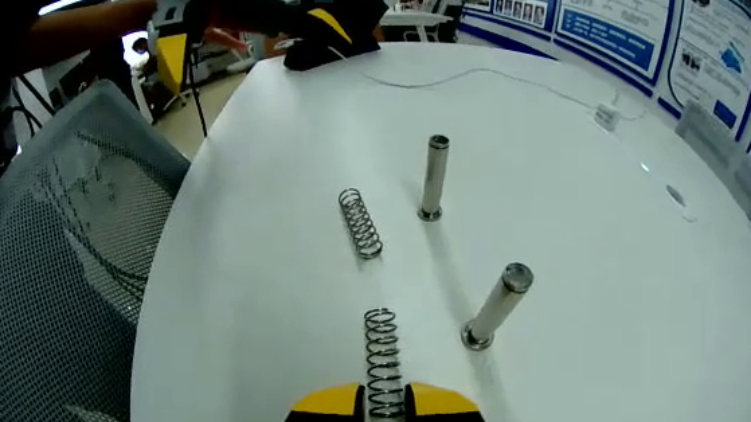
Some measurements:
**The spring — how wide is it in reality (millimeters)?**
16 mm.

**please estimate depth for the spring
Measure in millimeters.**
131 mm.

